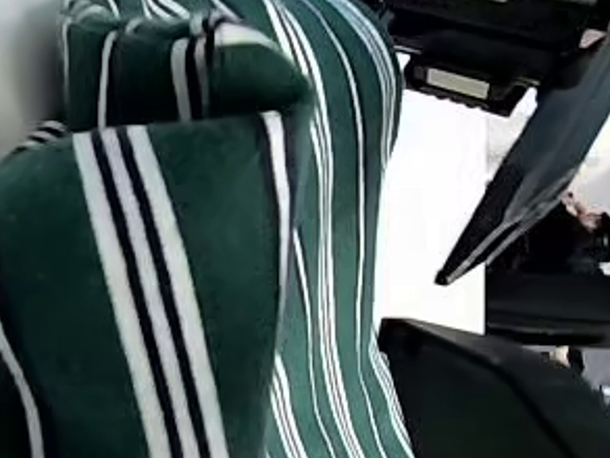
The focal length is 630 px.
What's the depth of the point at (11,267) in this frame?
80 millimetres.

What is the distance between the point at (159,161) and the point at (232,280), measured point to point?
19 millimetres.

How far does the point at (159,161) lie from the point of view of this shot?
85 millimetres.

